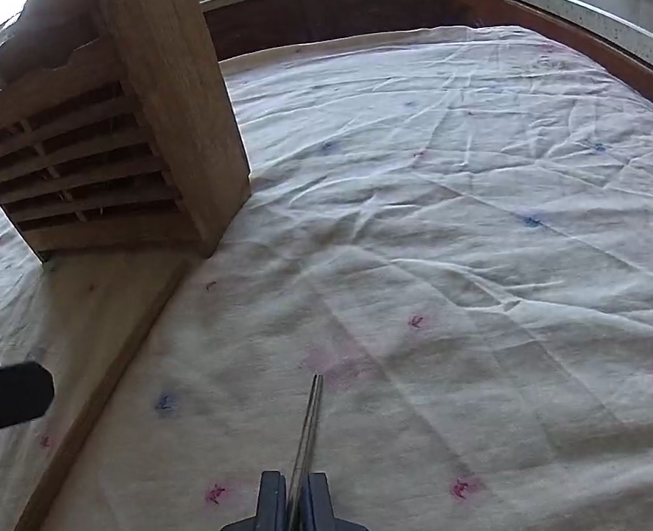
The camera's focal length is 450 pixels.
1. Give the depth of the flower-dotted white cloth at pixel 499,217 relative to the camera. No need to be exact.
197 mm
2. How far is the point at 21,357 from where the picture was taken? No need to be exact.
189 mm
3. Tell me the distance from the viewpoint to the thin metal chopstick at pixel 312,415. No need to be exact.
139 mm
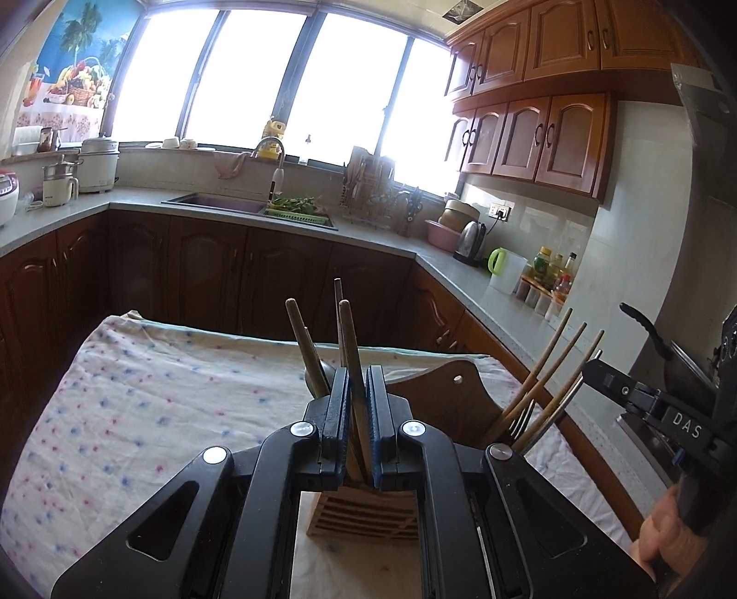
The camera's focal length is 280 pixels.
4. Give the depth of the slatted wooden utensil holder at pixel 364,516 relative to the camera. No need to be exact.
163 mm
5. How far is the metal fork at pixel 518,422 from where the picture was taken? No need to be exact.
182 mm
6. Tell me the distance from the viewpoint to the flat wooden utensil handle at pixel 353,355. No need to be exact.
129 mm
